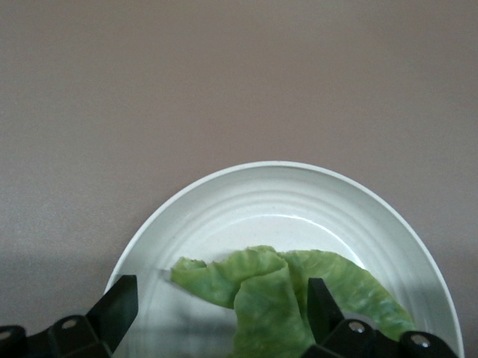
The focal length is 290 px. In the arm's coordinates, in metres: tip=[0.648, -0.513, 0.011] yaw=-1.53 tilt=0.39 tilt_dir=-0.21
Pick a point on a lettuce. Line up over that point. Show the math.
Lettuce: pixel (259, 283)
Where the gripper would land: (223, 291)
Offset right in the picture ≈ 0.020 m
Offset up in the picture ≈ 0.004 m
Picture right, in the arm's axes = (cos(yaw), sin(yaw)) = (cos(-1.53), sin(-1.53)) = (0.041, -0.999)
Picture up, in the arm's axes = (-sin(yaw), cos(yaw)) = (0.999, 0.041)
Move = offset right × picture right + offset up × picture up = 0.020 × (0.041, -0.999) + 0.004 × (0.999, 0.041) = (0.005, -0.020) m
New position = tip + move = (0.648, -0.513) + (0.005, -0.020) = (0.653, -0.533) m
Distance to move = √(0.005² + (-0.020)²) = 0.021 m
Lined up already (within 0.02 m)? 0.021 ≥ 0.02, so no
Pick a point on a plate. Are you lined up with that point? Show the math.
Plate: pixel (286, 205)
Where the gripper would land: (223, 291)
Offset right in the picture ≈ 0.042 m
Offset up in the picture ≈ 0.051 m
Picture right, in the arm's axes = (cos(yaw), sin(yaw)) = (cos(-1.53), sin(-1.53)) = (0.041, -0.999)
Picture up, in the arm's axes = (-sin(yaw), cos(yaw)) = (0.999, 0.041)
Move = offset right × picture right + offset up × picture up = 0.042 × (0.041, -0.999) + 0.051 × (0.999, 0.041) = (0.053, -0.040) m
New position = tip + move = (0.648, -0.513) + (0.053, -0.040) = (0.701, -0.553) m
Distance to move = √(0.053² + (-0.040)²) = 0.066 m
Lined up (within 0.02 m)? 0.066 ≥ 0.02, so no
